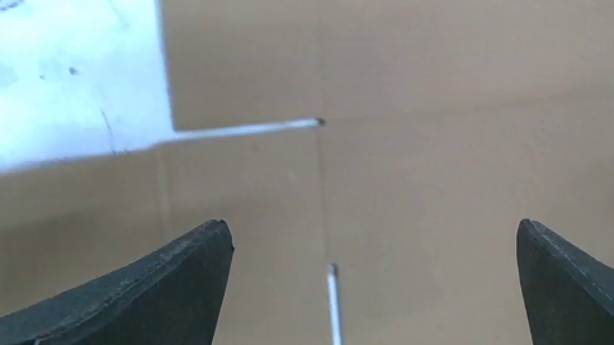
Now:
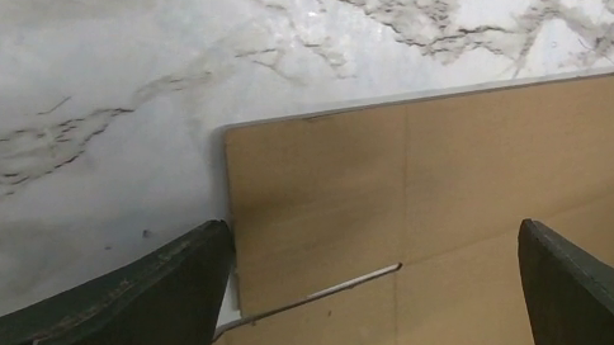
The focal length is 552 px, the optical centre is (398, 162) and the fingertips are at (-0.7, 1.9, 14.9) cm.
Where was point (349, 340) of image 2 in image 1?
[277, 180]
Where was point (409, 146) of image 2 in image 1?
[325, 17]
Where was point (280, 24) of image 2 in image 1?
out of view
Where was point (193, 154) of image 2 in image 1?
[110, 13]
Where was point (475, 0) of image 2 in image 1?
out of view
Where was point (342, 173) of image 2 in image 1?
[263, 29]
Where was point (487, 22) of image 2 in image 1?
out of view
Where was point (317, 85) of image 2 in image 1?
out of view
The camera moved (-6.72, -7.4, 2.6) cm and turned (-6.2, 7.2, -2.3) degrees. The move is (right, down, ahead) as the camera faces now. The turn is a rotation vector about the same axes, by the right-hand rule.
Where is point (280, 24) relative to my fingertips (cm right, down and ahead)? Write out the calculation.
Match in image 1: out of view, so can't triangulate
Estimated depth: about 15.0 cm
Right of the camera = (x - centre x) * depth / focal length = (280 - 398) * 15.0 / 552 = -3.2 cm
Down from the camera = (y - centre y) * depth / focal length = (24 - 162) * 15.0 / 552 = -3.8 cm
Offset = (right, down, depth) - fingertips = (-3.2, -3.8, 15.0) - (-0.7, 1.9, 14.9) = (-2.5, -5.7, 0.1) cm
Between the fingers? no
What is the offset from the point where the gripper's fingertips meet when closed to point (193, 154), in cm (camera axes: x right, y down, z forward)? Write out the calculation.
Match in image 1: (110, 13)
Lens distortion: small
Corrected for the turn = (110, 13) rotated by (6.2, -7.2, 2.3) degrees = (9, -83)
Disparity in y = -83 - 154 = -237 px
Pixels from centre = -83 - 162 = -245 px
Depth = (focal length * move down - pixels from centre * move ahead) / disparity = (552 * (-7.4) - (-245) * 2.6) / (-237) = (-4084.8 - (-637)) / (-237) = -3447.8 / (-237) = 14.5 cm
Right of the camera = (x - centre x) * depth / focal length = (193 - 398) * 14.5 / 552 = -5.4 cm
Down from the camera = (y - centre y) * depth / focal length = (154 - 162) * 14.5 / 552 = -0.2 cm
Offset = (right, down, depth) - fingertips = (-5.4, -0.2, 14.5) - (-0.7, 1.9, 14.9) = (-4.7, -2.1, -0.4) cm
Between the fingers? maybe
